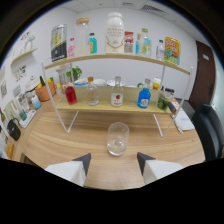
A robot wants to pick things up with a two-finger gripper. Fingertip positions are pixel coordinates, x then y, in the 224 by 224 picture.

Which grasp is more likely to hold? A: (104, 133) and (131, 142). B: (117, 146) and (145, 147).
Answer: A

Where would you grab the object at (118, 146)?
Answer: [[105, 135], [131, 138]]

